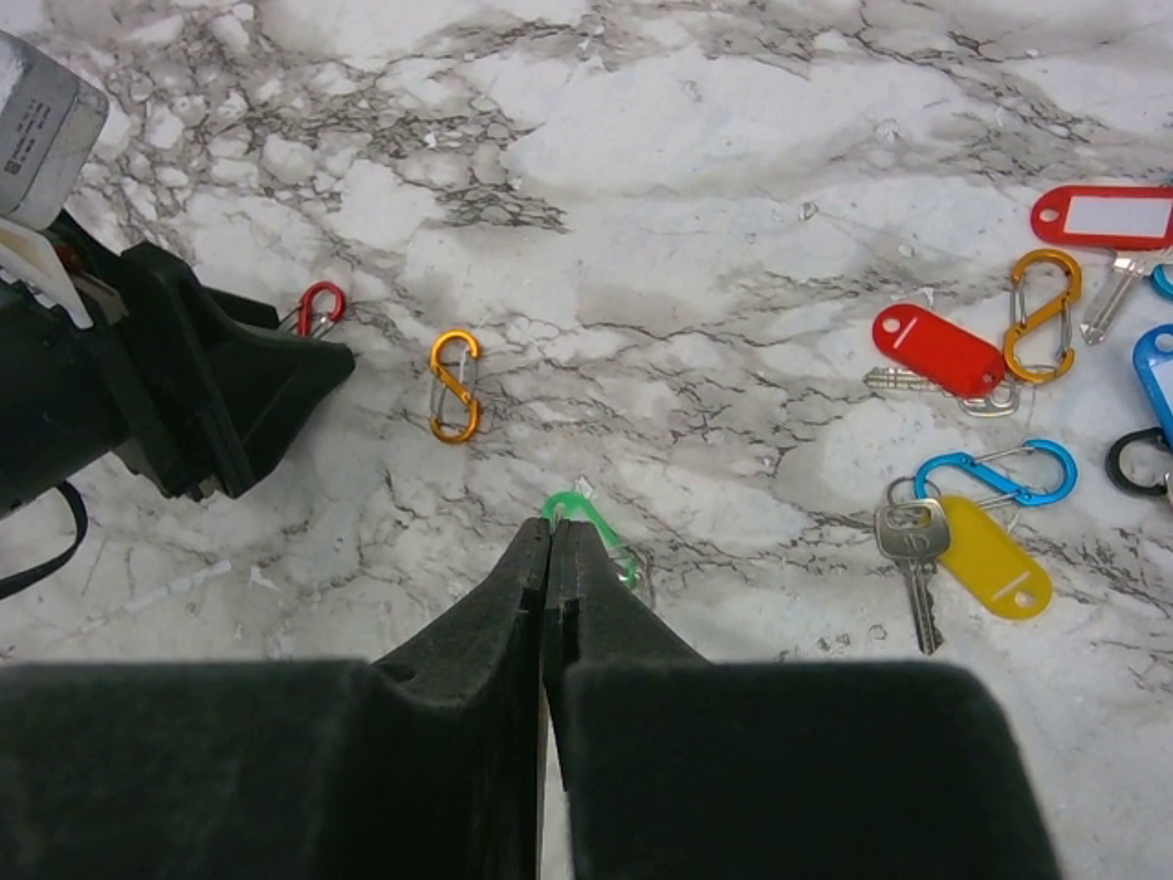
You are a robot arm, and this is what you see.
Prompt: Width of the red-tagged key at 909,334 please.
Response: 0.8 inches

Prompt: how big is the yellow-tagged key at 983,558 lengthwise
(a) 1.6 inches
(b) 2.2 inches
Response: (a)

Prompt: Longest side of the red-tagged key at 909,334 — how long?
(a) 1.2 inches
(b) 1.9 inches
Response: (b)

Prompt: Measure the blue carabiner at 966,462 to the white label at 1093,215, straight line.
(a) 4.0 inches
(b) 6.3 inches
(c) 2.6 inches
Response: (a)

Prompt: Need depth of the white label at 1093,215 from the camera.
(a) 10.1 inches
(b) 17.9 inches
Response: (a)

